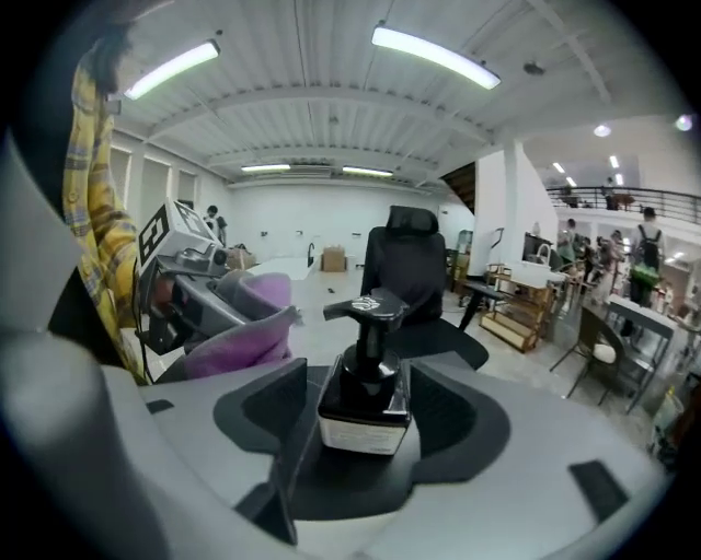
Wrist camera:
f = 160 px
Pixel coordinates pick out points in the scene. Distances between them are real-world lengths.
Q: How much distance lies between the point at (393,158) and the point at (434,346), point to point? Tell me briefly.
A: ~3.96 meters
Q: What's the range from the camera to the point at (275,217)? Tell me briefly.
A: Its depth is about 4.63 meters.
Q: Which is the more distant of the point at (261,236) and the point at (393,158)? Tell me briefly.
A: The point at (261,236).
Q: What's the camera depth reading for the point at (355,202)? Tell me briefly.
A: Roughly 4.78 meters.
Q: camera to the point at (434,346) distance pls
Tell me briefly.
A: That's 0.75 meters.
Q: Can you tell how far the point at (462,207) is from the camera? Tell me briefly.
A: The point at (462,207) sits about 4.88 meters away.
Q: Could you estimate how far the point at (283,231) is from the camera? Tell me briefly.
A: I'd say 4.77 meters.
